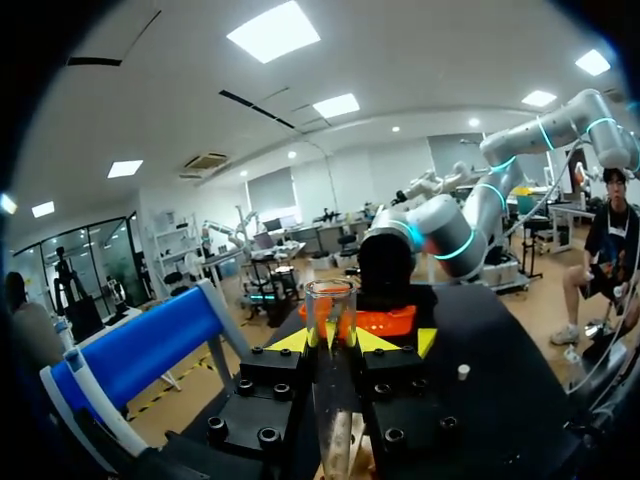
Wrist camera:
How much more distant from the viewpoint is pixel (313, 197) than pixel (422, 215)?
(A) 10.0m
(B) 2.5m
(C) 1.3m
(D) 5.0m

(D) 5.0m

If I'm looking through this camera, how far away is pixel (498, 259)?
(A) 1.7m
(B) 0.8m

(A) 1.7m

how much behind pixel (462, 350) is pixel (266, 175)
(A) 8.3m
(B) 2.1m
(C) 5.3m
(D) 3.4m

(C) 5.3m

